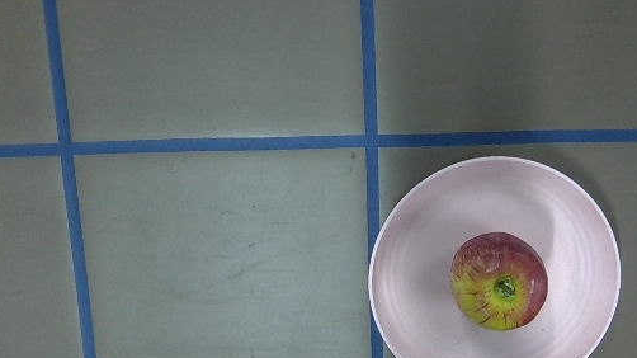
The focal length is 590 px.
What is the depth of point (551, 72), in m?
0.464
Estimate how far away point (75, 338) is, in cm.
49.3
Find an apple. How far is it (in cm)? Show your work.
Location: (498, 272)
Edges: (499, 232), (499, 329)
Size in pixels = 329 - 232 = 97 px
Real size: about 6.9 cm
Distance = focal length * real size / size in pixels = 590 * 6.9 / 97 = 42.0 cm
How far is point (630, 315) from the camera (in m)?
0.500
